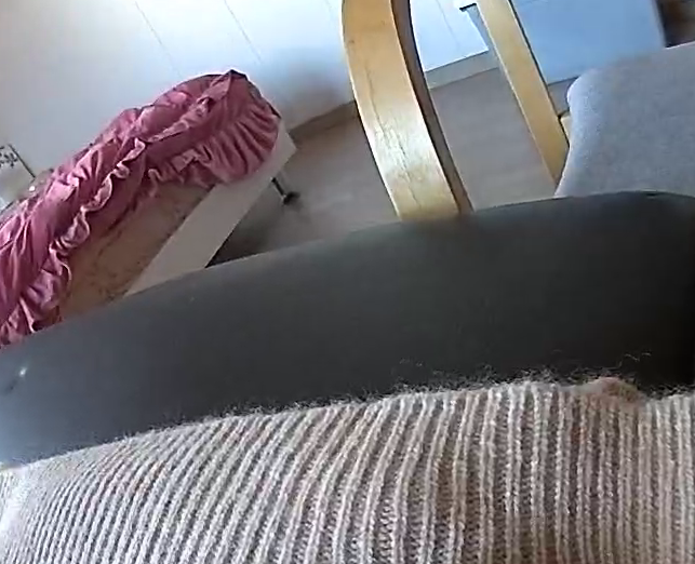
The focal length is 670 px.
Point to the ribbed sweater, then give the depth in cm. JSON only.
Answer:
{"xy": [298, 540], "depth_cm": 12.6}

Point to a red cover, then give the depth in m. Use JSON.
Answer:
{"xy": [61, 227], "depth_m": 1.353}

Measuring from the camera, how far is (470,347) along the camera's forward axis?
0.211 metres

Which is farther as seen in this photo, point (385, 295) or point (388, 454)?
point (385, 295)

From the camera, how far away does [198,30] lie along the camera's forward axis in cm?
257.2

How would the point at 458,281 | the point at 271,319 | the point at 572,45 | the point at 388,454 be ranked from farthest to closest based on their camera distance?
the point at 572,45
the point at 271,319
the point at 458,281
the point at 388,454

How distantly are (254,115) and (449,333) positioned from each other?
6.010 feet

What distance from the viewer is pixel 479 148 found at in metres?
1.714

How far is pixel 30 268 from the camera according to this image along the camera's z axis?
49.71 inches

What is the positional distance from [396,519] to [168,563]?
0.061m

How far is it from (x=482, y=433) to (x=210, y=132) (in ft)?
5.724

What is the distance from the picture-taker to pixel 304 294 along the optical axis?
0.308 metres

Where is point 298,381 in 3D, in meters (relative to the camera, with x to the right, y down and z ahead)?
(-0.019, 0.037, 0.251)

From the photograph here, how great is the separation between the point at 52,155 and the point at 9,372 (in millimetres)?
3000

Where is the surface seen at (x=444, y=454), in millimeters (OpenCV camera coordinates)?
(19, 33, 124)

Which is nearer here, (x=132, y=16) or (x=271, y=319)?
(x=271, y=319)

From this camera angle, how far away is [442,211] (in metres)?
0.334

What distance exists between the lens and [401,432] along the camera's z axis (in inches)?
5.31

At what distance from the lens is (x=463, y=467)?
0.120 meters
